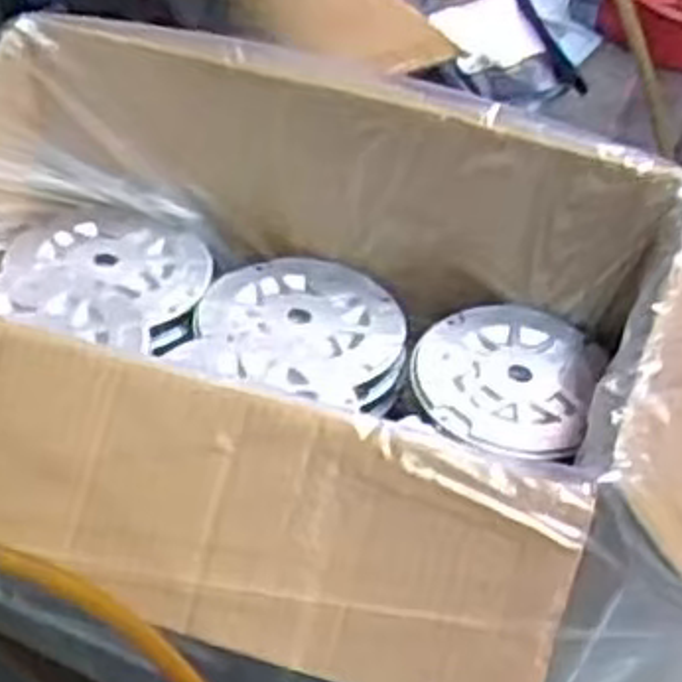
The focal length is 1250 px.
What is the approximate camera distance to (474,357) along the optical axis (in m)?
0.804

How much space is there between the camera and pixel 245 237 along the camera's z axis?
2.929ft

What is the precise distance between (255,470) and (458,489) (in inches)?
4.12

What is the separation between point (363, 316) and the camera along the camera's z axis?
84.0cm

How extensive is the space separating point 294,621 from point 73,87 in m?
0.401

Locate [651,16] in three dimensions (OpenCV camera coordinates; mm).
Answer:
(274, -283, 1125)

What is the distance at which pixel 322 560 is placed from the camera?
0.605 metres

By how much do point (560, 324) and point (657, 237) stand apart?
0.324 feet

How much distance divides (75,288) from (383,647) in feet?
1.164

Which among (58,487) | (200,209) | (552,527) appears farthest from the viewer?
(200,209)

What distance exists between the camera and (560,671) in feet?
1.923

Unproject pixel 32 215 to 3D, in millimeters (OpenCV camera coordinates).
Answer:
(-208, -83, 875)

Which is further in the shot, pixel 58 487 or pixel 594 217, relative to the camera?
pixel 594 217

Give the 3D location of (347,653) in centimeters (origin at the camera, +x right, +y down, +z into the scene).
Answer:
(0.3, 15.2, 59.5)

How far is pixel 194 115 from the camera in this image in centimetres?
82.6

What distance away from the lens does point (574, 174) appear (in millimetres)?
759

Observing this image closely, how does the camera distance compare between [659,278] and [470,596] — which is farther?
[659,278]

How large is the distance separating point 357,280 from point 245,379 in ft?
0.436

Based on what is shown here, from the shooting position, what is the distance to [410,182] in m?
0.829

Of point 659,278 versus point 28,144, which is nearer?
point 659,278

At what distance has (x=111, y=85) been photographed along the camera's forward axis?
0.828m

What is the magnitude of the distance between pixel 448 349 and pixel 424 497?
22.4cm

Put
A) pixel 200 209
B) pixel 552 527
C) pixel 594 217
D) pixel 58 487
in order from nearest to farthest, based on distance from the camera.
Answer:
pixel 552 527 < pixel 58 487 < pixel 594 217 < pixel 200 209
